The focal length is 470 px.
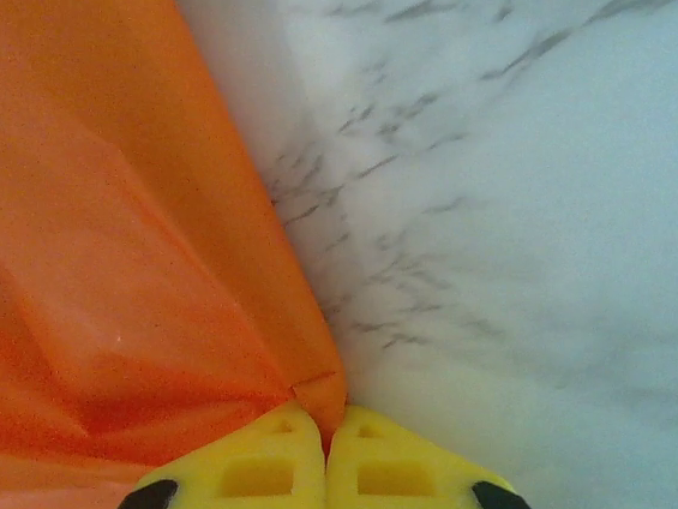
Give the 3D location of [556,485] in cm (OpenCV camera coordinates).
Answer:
(3.6, 3.9, 8.0)

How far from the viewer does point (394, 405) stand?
0.09m

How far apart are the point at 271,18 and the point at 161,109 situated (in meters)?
0.03

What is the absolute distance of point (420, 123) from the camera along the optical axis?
67 mm

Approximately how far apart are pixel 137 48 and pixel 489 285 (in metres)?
0.07

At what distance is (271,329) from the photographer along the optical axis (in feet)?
0.29

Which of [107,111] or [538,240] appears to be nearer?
[538,240]

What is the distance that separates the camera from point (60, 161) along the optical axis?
9.7cm

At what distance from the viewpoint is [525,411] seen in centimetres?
7.7

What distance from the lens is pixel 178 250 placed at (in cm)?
9.2

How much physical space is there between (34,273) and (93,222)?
25 millimetres

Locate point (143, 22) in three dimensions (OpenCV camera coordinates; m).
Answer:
(-0.033, -0.039, 0.077)

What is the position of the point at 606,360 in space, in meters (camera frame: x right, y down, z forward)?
(0.038, 0.015, 0.068)

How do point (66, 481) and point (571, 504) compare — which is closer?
point (571, 504)

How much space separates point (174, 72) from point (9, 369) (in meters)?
0.10

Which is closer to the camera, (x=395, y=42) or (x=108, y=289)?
(x=395, y=42)

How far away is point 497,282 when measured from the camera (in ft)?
0.23

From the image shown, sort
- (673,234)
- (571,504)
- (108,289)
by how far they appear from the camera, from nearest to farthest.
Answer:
1. (673,234)
2. (571,504)
3. (108,289)

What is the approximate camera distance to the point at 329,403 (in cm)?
8.8

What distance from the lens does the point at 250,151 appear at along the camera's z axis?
3.25 inches

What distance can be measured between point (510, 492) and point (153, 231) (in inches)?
3.01

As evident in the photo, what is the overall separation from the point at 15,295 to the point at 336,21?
0.11m

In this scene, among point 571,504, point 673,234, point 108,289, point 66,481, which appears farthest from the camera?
point 66,481
